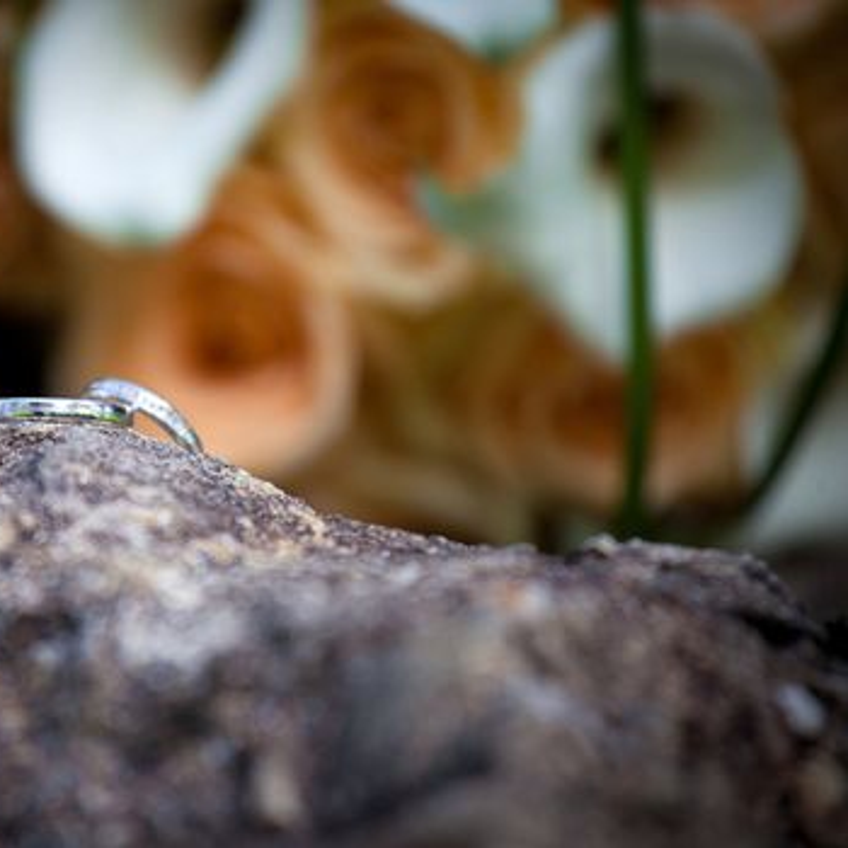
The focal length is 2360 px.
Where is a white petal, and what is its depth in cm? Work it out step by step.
Position in the image: (686, 190)
Edge pixels: (497, 258), (778, 112)
Apparent size = sqrt((778 - 497)**2 + (258 - 112)**2) = 317 px
Physical size ~ 5.8 cm
Depth = focal length * physical size / apparent size = 2360 * 5.8 / 317 = 43.2 cm
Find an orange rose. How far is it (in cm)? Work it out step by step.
Position in the image: (570, 403)
Edge pixels: (386, 379), (740, 422)
Apparent size = sqrt((740 - 386)**2 + (422 - 379)**2) = 357 px
Physical size ~ 7.5 cm
Depth = focal length * physical size / apparent size = 2360 * 7.5 / 357 = 49.6 cm
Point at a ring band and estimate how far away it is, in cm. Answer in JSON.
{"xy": [52, 410], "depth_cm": 27.0}
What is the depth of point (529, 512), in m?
0.52
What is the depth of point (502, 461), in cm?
50.3
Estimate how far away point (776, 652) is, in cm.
22.6
